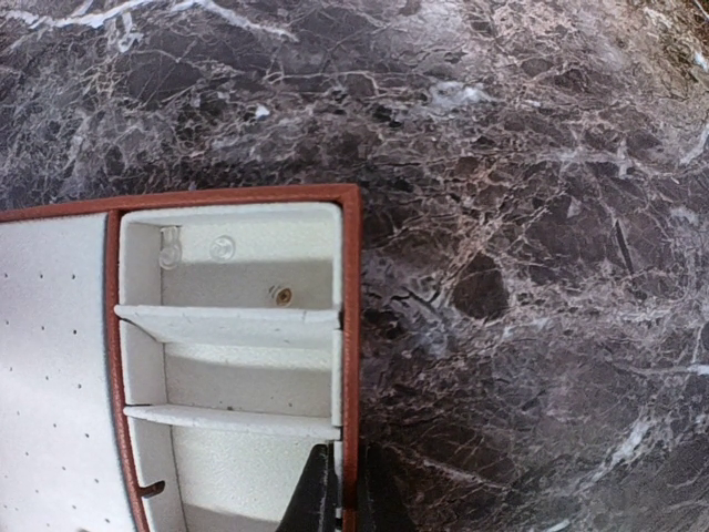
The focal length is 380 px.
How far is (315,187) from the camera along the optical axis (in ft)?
0.262

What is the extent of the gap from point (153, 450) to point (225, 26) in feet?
0.431

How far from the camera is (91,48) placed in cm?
10.7

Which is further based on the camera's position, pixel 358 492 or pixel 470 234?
pixel 470 234

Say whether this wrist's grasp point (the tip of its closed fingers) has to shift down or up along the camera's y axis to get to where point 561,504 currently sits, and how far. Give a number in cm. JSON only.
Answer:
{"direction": "down", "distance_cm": 2.5}

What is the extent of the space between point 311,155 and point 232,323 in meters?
0.050

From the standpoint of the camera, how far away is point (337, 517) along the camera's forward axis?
0.077 metres

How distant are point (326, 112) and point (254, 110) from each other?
2.1 centimetres

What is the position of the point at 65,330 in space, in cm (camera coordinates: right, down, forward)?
(-7.4, 1.7, 8.1)

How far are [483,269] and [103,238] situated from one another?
9.8 cm

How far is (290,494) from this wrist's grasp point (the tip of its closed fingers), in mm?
22

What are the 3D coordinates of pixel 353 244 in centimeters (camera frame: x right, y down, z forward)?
(0.2, -0.5, 8.0)

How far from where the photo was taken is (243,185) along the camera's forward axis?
101mm

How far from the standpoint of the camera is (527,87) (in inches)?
3.76

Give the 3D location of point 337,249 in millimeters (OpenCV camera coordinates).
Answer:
(-1, -4, 80)

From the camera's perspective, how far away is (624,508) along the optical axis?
0.296 feet

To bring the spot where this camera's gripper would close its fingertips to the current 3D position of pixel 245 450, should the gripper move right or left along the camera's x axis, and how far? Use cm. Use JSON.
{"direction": "left", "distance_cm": 2.8}

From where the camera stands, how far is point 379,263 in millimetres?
98

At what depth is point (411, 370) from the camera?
3.83 inches

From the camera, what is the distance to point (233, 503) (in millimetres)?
97

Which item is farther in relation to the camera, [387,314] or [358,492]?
[387,314]

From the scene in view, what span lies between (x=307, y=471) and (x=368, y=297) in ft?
0.151

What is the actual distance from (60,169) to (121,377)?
0.269ft

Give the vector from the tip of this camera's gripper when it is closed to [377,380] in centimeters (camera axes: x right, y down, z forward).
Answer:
(0.8, -2.2, 0.4)
